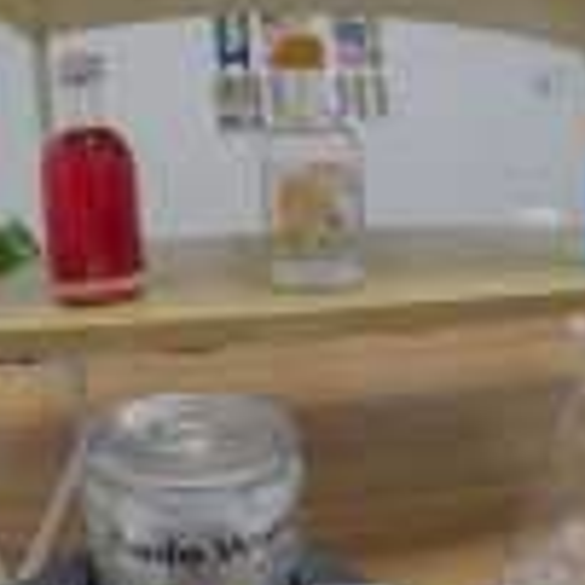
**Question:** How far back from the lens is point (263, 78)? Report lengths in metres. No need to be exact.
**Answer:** 1.87 m

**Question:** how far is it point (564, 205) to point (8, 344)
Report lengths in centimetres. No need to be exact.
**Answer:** 257 cm

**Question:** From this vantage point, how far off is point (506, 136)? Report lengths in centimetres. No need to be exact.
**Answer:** 209 cm

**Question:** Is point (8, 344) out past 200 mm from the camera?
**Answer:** no

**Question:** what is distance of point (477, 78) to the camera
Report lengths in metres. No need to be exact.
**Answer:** 2.01 m

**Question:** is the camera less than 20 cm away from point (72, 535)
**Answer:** no

